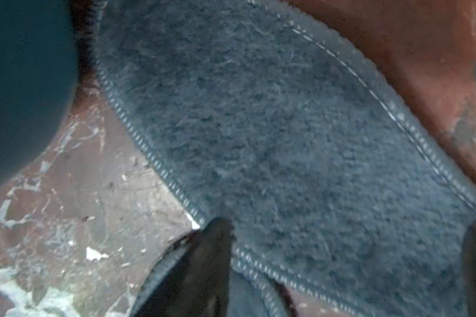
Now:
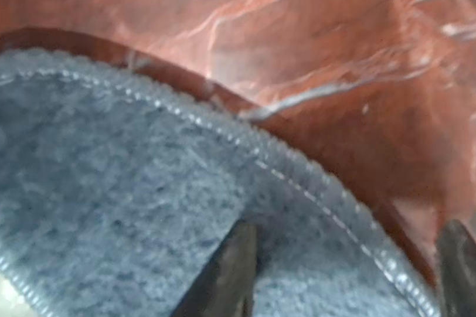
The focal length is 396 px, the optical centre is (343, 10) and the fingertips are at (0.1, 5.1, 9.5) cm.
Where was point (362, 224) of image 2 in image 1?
[369, 72]
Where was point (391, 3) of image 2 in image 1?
out of view
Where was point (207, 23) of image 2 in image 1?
out of view
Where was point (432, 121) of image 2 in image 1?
out of view
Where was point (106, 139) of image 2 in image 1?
[194, 14]
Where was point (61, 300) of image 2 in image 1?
[162, 142]
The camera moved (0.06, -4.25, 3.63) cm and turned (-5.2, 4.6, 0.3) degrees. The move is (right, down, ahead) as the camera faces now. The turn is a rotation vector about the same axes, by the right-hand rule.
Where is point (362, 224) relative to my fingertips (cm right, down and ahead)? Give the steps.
Same point in image 1: (369, 72)
Lens distortion: small
Without the rotation = (369, 72) rotated by (5.2, -4.6, -0.3) degrees = (337, 35)
Shift in y = 35 - 224 = -189 px
Pixels from centre = 35 - 10 = 25 px
Depth = (focal length * move down - pixels from centre * move ahead) / shift = (396 * (-4.25) - 25 * 3.63) / (-189) = (-1683 - 90.75) / (-189) = -1773.75 / (-189) = 9.4 cm
Right of the camera ~ 0.4 cm
Down from the camera ~ 4.7 cm
Offset = (right, down, depth) - fingertips = (0.4, 4.7, 9.4) - (0.1, 5.1, 9.5) = (0.3, -0.4, -0.1) cm
Would the fingertips close on that exact spot? yes
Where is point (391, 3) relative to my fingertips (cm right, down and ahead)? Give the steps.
Same point in image 1: out of view, so can't triangulate
Estimated depth ~ 8.4 cm
Right of the camera = (x - centre x) * depth / focal length = (391 - 343) * 8.4 / 396 = 1.0 cm
Down from the camera = (y - centre y) * depth / focal length = (3 - 10) * 8.4 / 396 = -0.1 cm
Offset = (right, down, depth) - fingertips = (1.0, -0.1, 8.4) - (0.1, 5.1, 9.5) = (0.9, -5.2, -1.1) cm
Would the fingertips close on that exact spot? no
